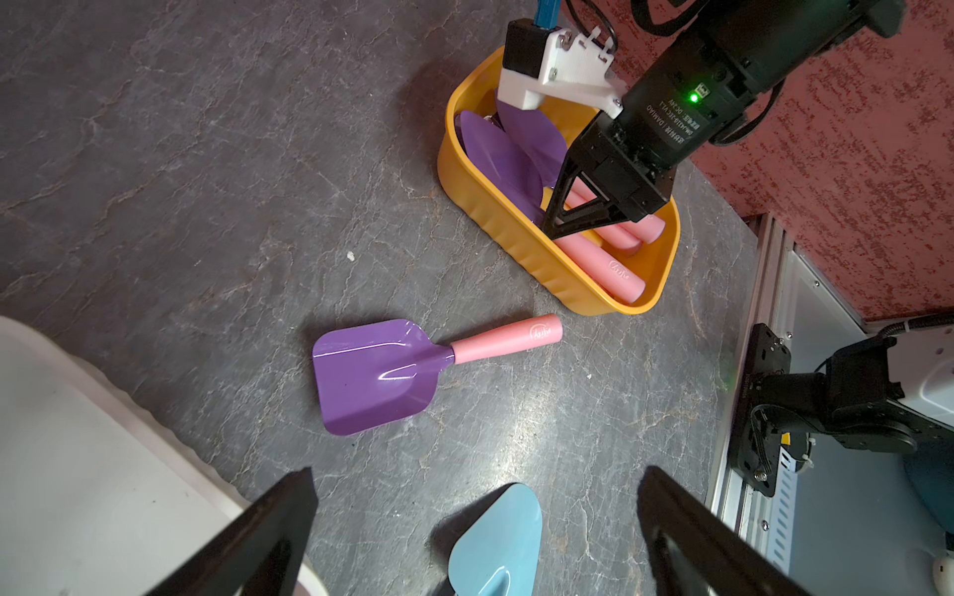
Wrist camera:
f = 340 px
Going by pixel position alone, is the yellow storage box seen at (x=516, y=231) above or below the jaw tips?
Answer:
Above.
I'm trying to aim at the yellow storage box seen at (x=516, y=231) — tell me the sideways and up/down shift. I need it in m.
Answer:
Right 0.037 meters and up 0.005 meters.
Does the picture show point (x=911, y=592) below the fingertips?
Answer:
Yes.
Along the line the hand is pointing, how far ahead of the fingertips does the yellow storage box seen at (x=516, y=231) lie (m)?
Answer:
0.214 meters.
